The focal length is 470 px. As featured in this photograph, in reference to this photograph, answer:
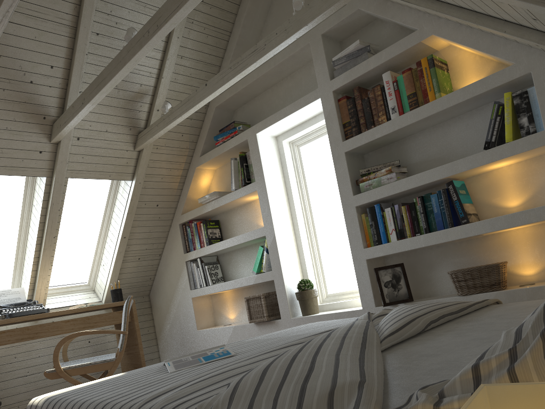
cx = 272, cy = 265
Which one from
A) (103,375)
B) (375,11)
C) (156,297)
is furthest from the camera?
(156,297)

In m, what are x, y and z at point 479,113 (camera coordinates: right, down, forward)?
(1.07, -0.79, 2.43)

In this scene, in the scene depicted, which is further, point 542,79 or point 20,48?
point 20,48

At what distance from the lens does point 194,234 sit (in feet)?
13.0

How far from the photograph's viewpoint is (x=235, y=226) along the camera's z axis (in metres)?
3.87

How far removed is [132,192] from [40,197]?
655 millimetres

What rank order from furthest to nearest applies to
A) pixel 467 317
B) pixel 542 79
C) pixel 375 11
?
pixel 375 11, pixel 542 79, pixel 467 317

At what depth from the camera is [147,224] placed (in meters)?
3.99

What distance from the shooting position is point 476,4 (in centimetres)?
162

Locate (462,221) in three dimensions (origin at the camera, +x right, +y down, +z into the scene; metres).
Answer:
(0.96, -0.22, 2.37)

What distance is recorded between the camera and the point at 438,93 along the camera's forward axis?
2395mm

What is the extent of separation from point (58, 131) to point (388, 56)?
2.03 metres

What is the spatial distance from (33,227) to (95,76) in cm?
121

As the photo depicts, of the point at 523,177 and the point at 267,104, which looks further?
the point at 267,104

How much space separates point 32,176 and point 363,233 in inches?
86.6

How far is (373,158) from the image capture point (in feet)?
9.49

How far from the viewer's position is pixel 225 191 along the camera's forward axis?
3.71 m

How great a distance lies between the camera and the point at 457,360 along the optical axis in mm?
913

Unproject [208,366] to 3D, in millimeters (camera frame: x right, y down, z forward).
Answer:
(-186, 294, 1366)

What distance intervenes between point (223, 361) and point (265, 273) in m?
1.99

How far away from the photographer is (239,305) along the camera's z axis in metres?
3.92

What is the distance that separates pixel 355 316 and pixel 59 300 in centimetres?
261

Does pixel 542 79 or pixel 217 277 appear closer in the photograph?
pixel 542 79
